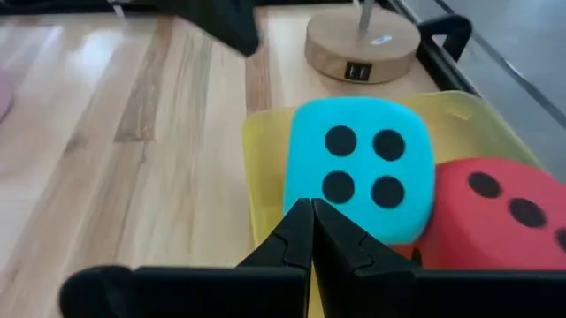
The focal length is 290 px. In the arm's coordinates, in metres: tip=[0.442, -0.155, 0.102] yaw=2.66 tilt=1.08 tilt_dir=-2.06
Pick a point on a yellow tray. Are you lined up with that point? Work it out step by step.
Yellow tray: at (470, 132)
Spot straight below the gripper: (297, 296)
Gap right in the picture ≈ 0.145 m
Gap up in the picture ≈ 0.115 m
Picture right, in the arm's axes = (cos(yaw), sin(yaw)) = (cos(2.66), sin(2.66)) = (-0.886, 0.463)
Picture up, in the arm's axes = (-sin(yaw), cos(yaw)) = (-0.463, -0.886)
Move = gap right × picture right + gap up × picture up = 0.145 × (-0.886, 0.463) + 0.115 × (-0.463, -0.886) = (-0.182, -0.035) m
Target = tip + move = (0.442, -0.155) + (-0.182, -0.035) = (0.260, -0.190) m
Length of the move = √((-0.182)² + (-0.035)²) = 0.185 m
Lined up (within 0.02 m)? 0.185 ≥ 0.02, so no
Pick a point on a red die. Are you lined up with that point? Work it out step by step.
Red die: at (496, 229)
Spot straight below the gripper: (297, 296)
Gap right in the picture ≈ 0.091 m
Gap up in the picture ≈ 0.007 m
Picture right, in the arm's axes = (cos(yaw), sin(yaw)) = (cos(2.66), sin(2.66)) = (-0.886, 0.463)
Picture up, in the arm's axes = (-sin(yaw), cos(yaw)) = (-0.463, -0.886)
Move = gap right × picture right + gap up × picture up = 0.091 × (-0.886, 0.463) + 0.007 × (-0.463, -0.886) = (-0.084, 0.036) m
Target = tip + move = (0.442, -0.155) + (-0.084, 0.036) = (0.358, -0.119) m
Length of the move = √((-0.084)² + 0.036²) = 0.091 m
Lined up (within 0.02 m)? 0.091 ≥ 0.02, so no
